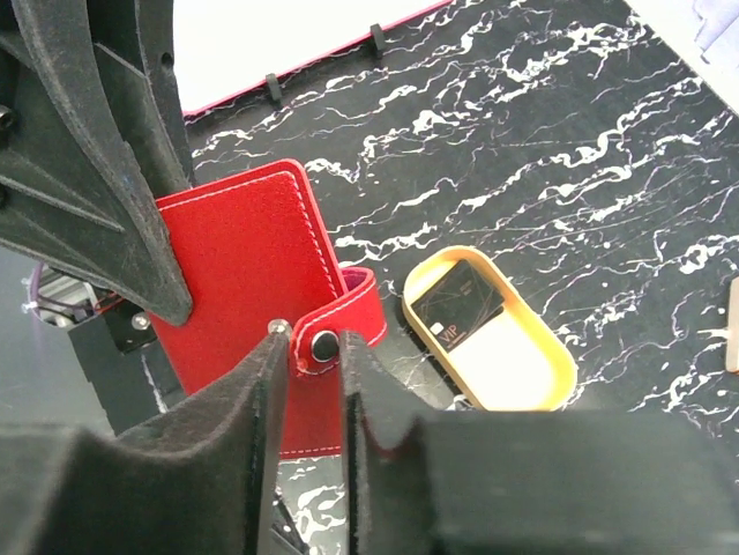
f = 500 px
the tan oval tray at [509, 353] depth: 533 mm
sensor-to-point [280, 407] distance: 117 mm
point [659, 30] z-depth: 701 mm
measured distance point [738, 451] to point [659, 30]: 540 mm
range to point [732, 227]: 603 mm
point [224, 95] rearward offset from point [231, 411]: 525 mm
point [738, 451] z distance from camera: 517 mm
